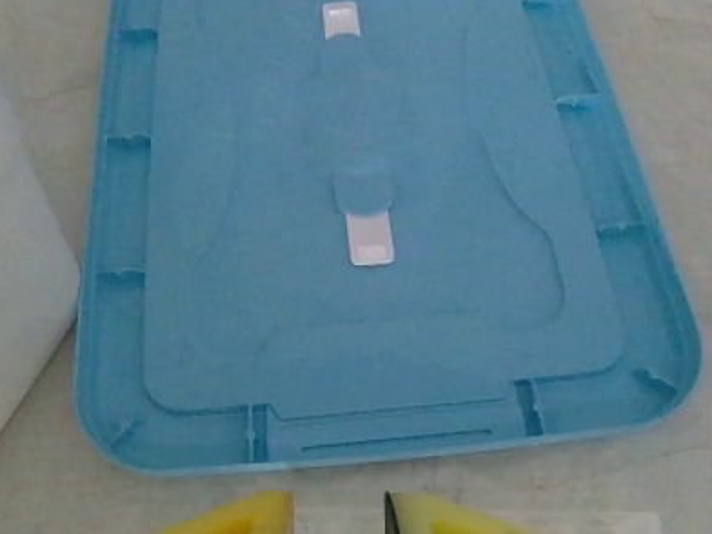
the surface at x=364, y=502 camera distance: 26.6 cm
depth order the blue lid seen at x=358, y=186 vs the surface at x=402, y=467 - farther: the blue lid seen at x=358, y=186
the surface at x=400, y=113 or the surface at x=95, y=451 farther away: the surface at x=400, y=113
